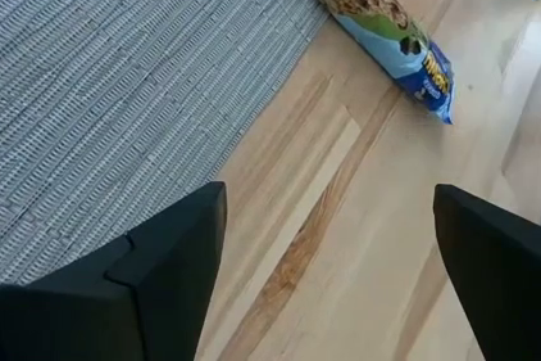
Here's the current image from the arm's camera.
Q: For the fingers to point straight at the blue-purple bar at [378, 14], how much horizontal and vertical travel is needed? Round it.
A: 3 centimeters to the right / 4 centimeters up
Q: How far is the blue-purple bar at [378, 14] in front of your fingers, counting only the direction they point? Round it.
A: 10 centimeters
